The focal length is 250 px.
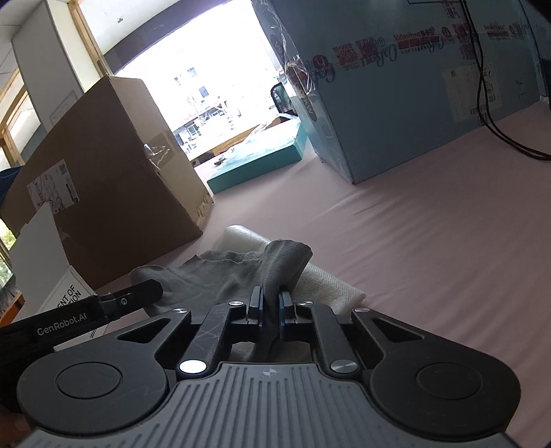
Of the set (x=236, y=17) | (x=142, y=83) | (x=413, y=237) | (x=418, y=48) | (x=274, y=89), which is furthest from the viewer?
(x=236, y=17)

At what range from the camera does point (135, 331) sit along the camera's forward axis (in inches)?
2.81

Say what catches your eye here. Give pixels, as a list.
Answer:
- grey cloth (220, 272)

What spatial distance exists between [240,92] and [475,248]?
3.571m

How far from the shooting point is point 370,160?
28.0 centimetres

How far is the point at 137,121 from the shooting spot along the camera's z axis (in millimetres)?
306

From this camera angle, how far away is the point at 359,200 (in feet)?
0.872

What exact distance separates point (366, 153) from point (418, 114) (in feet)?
0.297

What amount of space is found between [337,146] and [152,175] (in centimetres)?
24.6

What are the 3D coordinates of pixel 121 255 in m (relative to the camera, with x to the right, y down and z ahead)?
(-0.253, 0.044, 0.394)

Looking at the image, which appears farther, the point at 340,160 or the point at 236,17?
the point at 236,17

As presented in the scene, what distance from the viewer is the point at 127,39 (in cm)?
241.5

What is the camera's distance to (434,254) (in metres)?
0.158

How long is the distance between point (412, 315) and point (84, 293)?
1.200 ft

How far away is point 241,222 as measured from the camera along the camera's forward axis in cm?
35.8

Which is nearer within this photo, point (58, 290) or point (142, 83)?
point (58, 290)

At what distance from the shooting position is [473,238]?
14.6 centimetres

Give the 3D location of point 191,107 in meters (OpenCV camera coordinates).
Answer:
(-1.030, -1.679, 3.116)
